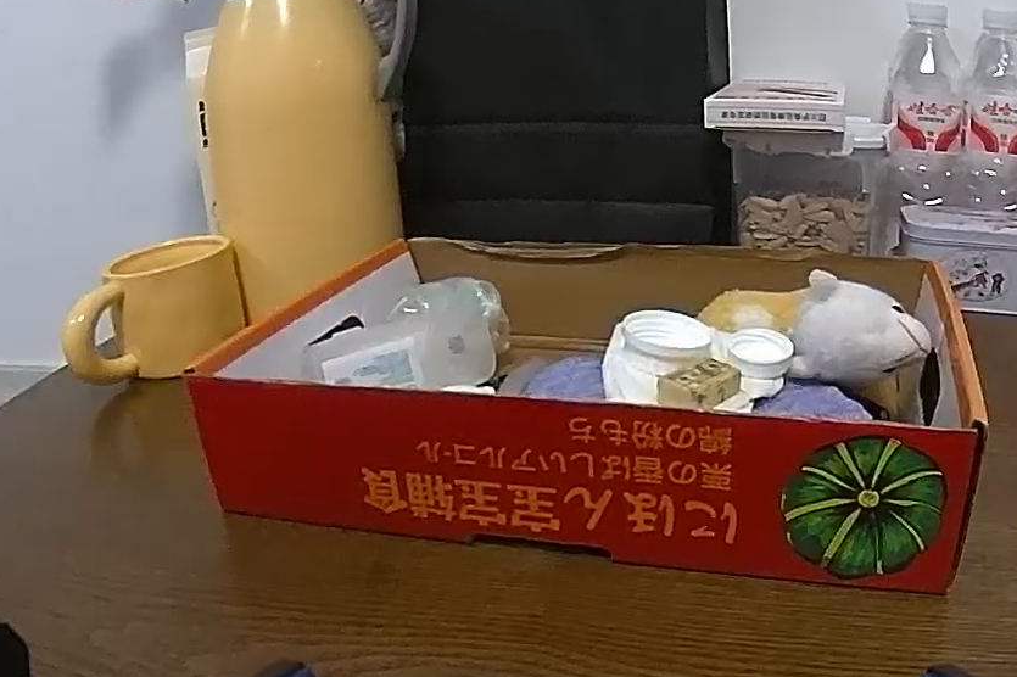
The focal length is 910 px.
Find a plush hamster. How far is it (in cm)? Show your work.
Pixel: (850, 334)
Edges: (799, 377), (835, 276)
Apparent size = √((835 − 799)² + (377 − 276)²) = 107 px
Physical size ≈ 4.9 cm
Distance = focal length × physical size ÷ apparent size = 910 × 4.9 ÷ 107 = 41.7 cm
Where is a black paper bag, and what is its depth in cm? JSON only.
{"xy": [566, 65], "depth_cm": 64.2}
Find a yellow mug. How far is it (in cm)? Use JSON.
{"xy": [174, 296], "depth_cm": 54.1}
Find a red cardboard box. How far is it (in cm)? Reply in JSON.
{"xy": [728, 493], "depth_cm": 32.4}
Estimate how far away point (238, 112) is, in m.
0.553
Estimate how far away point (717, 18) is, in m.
0.623
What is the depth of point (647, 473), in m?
0.328
